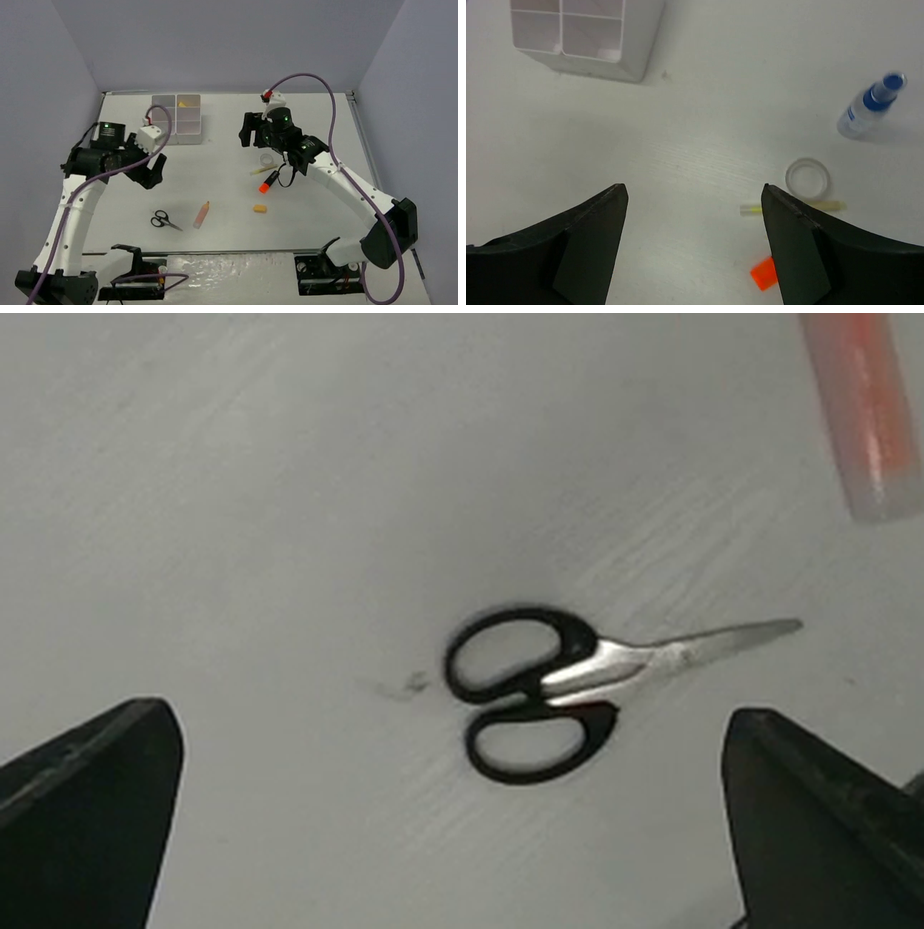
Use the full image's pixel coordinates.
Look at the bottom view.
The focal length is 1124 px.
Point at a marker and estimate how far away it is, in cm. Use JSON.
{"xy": [856, 365], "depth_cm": 34.6}
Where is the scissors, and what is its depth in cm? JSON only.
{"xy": [561, 686], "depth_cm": 36.7}
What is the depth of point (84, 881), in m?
0.12
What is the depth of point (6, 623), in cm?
36.2
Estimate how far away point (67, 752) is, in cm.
12.0
